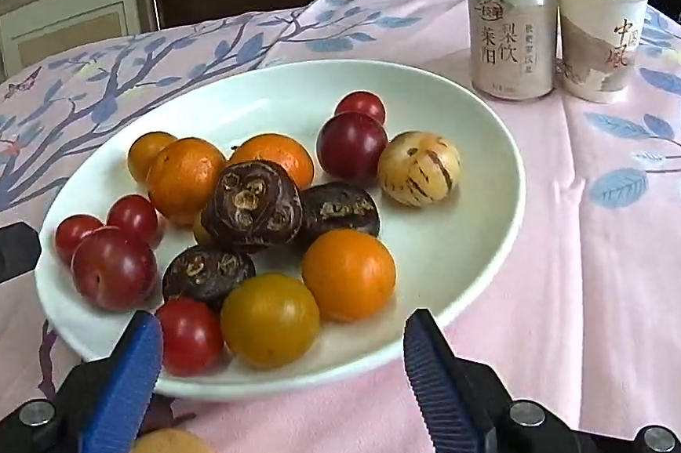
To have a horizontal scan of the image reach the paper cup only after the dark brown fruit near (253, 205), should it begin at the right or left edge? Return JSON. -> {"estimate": "left"}
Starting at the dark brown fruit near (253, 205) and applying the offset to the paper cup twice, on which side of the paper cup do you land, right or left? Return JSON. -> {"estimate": "right"}
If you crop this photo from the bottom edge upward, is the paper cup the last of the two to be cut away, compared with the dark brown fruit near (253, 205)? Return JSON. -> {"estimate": "yes"}
